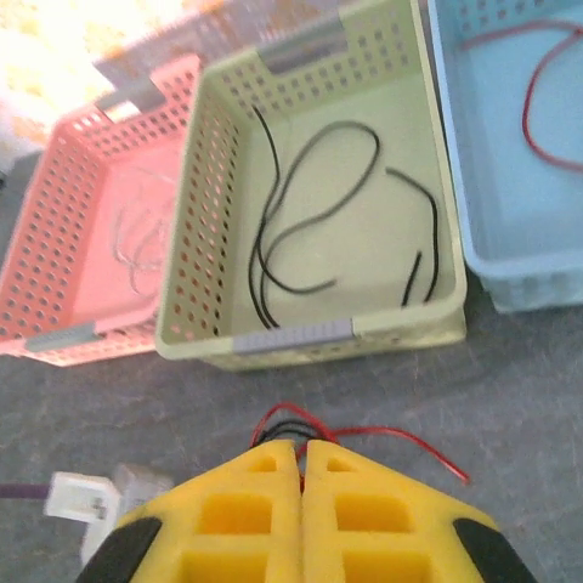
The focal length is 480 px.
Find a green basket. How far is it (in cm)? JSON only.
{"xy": [356, 66], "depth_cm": 43.9}
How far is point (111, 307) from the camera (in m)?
0.49
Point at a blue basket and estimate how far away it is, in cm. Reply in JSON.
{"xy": [548, 242], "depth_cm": 32.4}
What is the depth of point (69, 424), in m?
0.45
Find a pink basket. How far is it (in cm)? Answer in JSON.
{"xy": [75, 294], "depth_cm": 51.8}
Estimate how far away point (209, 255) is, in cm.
40.2
